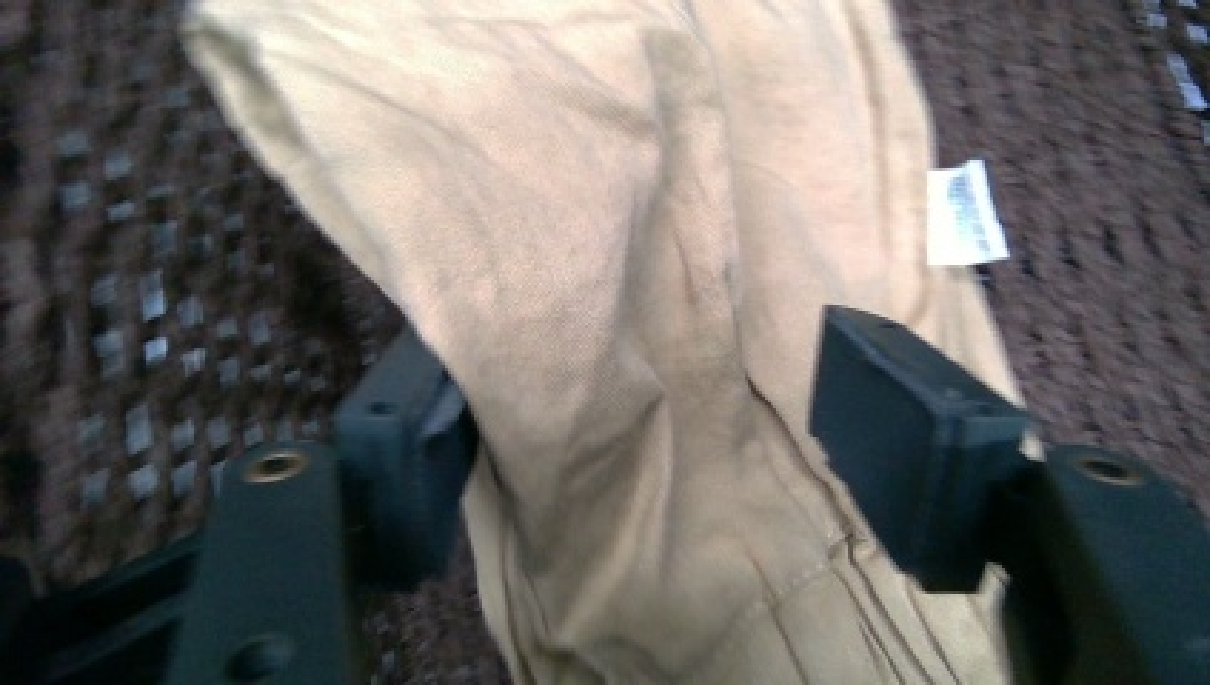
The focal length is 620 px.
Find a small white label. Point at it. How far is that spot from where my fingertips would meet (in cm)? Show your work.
Where the fingertips would meet: pixel (660, 353), depth ≈ 11.2 cm
Small white label: pixel (968, 244), depth ≈ 17.9 cm
Forward = object depth − fingertip depth = 17.9 − 11.2 = 6.7 cm
Right of the fingertips ≈ 9.6 cm
Down from the fingertips ≈ -3.1 cm
Total distance = √(forward² + right² + down²) = √(6.7² + 9.6² + (-3.1)²) = 12.1 cm
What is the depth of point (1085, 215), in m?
0.175
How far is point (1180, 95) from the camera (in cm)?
17.5
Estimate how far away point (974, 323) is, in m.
0.175
